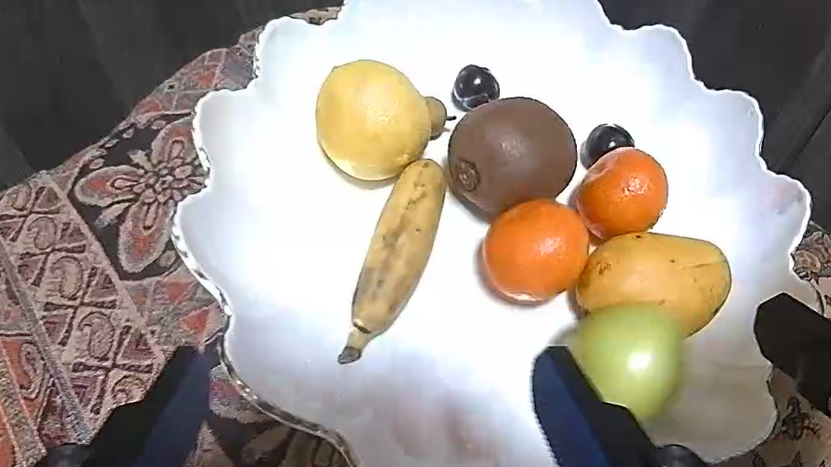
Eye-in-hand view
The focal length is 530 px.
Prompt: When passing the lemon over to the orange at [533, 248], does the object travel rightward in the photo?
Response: yes

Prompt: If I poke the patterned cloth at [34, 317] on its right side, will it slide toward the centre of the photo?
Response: no

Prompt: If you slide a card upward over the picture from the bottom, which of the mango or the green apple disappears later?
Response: the mango

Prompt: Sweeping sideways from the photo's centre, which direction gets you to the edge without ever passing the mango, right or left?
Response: left

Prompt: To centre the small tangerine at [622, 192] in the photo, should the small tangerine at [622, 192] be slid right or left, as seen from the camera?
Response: left

